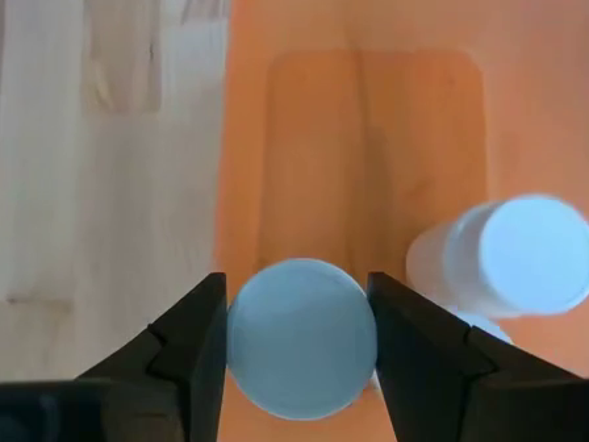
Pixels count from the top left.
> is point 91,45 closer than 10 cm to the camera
no
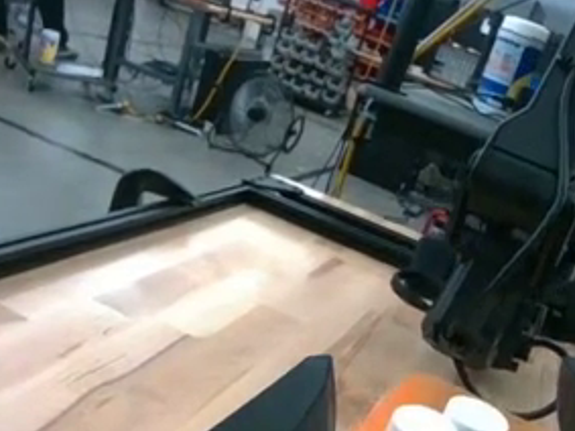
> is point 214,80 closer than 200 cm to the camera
no
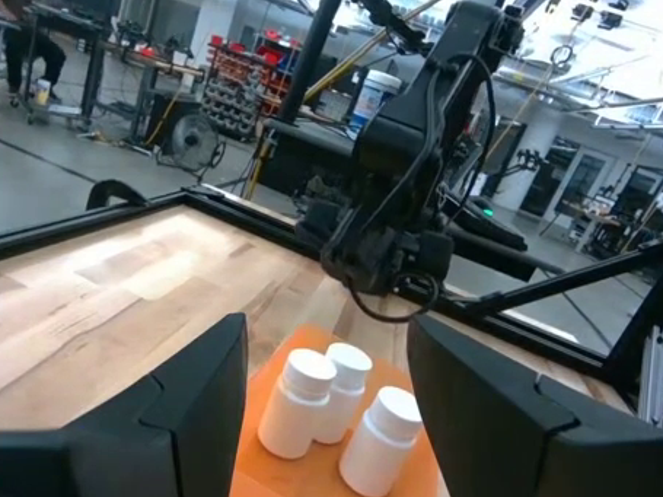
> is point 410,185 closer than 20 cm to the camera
no
